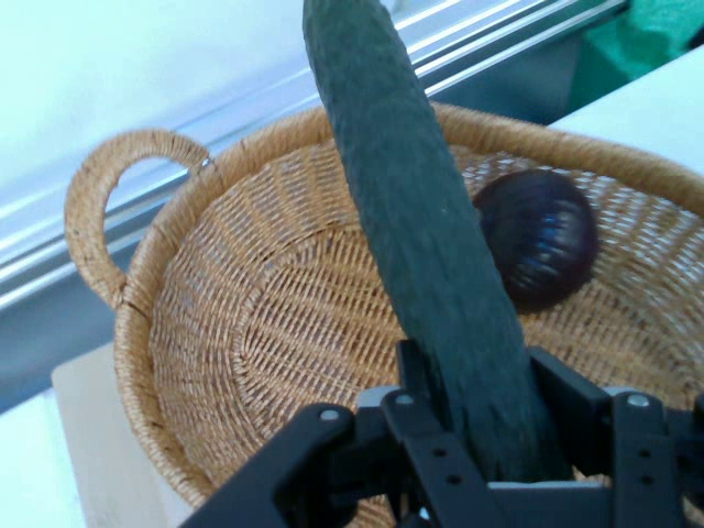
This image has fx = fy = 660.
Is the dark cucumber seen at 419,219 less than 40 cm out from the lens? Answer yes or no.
yes
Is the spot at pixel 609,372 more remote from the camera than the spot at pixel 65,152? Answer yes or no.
no
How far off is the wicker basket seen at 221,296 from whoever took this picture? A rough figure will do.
~42 cm
